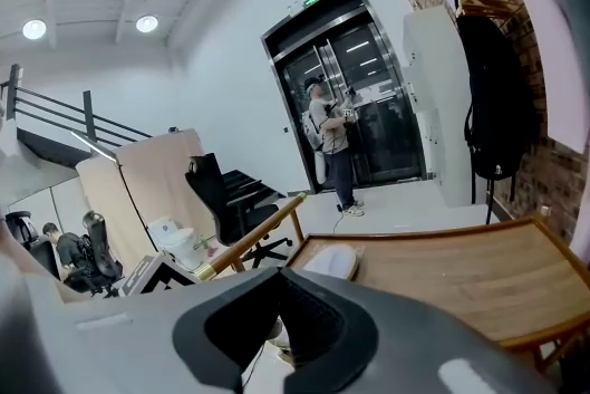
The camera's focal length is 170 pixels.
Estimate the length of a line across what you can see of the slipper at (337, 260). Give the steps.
Physical size ≈ 9.8 cm
Endpoints: (315, 255), (358, 265)
Size in pixels = √((358 − 315)² + (265 − 255)²) = 44 px
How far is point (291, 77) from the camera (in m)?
2.82
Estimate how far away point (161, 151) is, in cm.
216.9
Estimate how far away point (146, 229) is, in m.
1.22
